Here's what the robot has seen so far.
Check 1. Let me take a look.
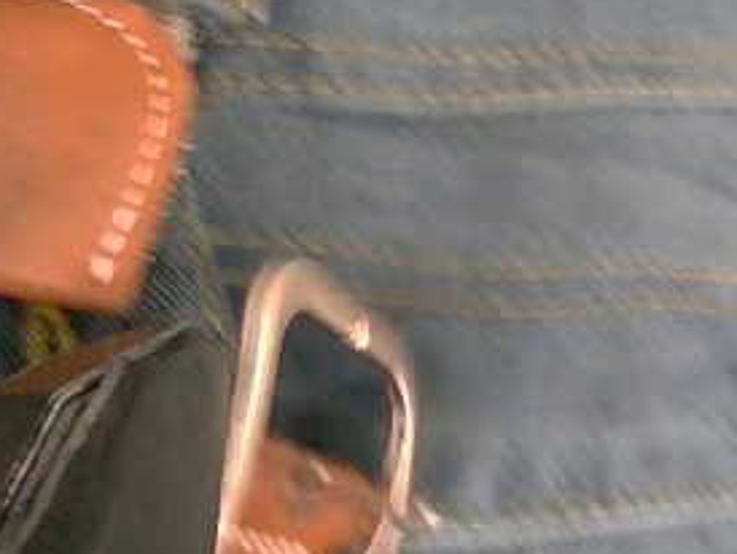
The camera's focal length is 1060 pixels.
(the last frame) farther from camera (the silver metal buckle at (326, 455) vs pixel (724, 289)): Pixel (724, 289).
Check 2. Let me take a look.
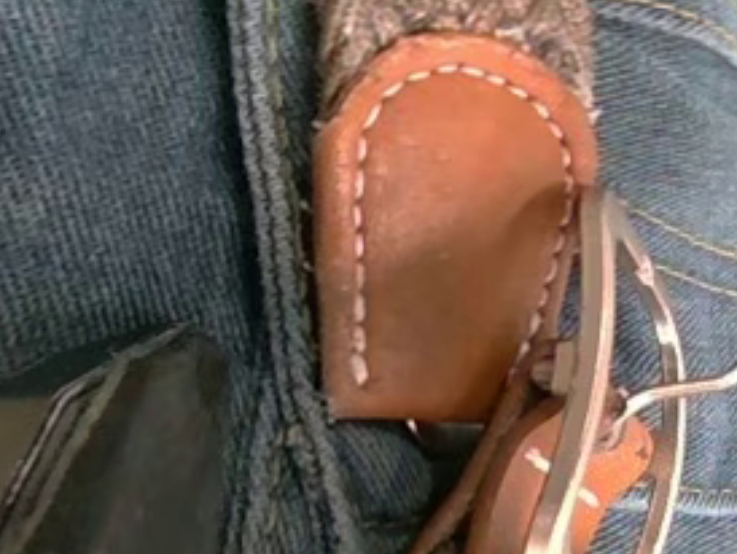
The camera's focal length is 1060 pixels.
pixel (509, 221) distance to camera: 10.8 cm.
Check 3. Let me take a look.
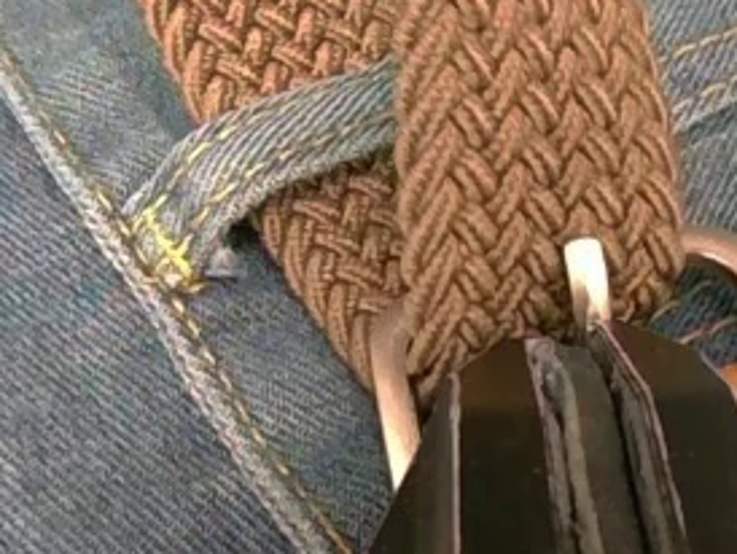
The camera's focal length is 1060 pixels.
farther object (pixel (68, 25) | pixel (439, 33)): Pixel (68, 25).
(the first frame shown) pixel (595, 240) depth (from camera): 16.6 cm.
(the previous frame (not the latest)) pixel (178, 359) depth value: 8.9 cm.
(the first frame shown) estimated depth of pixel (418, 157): 15.4 cm.
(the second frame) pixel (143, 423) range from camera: 8.0 cm.
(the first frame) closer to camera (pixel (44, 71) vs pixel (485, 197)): Pixel (44, 71).
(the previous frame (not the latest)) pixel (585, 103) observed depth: 11.1 cm.
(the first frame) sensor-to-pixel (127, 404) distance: 7.8 cm.
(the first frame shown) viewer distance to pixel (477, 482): 14.8 cm.
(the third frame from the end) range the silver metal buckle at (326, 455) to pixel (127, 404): 6.5 cm.
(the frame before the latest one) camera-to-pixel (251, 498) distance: 10.2 cm.
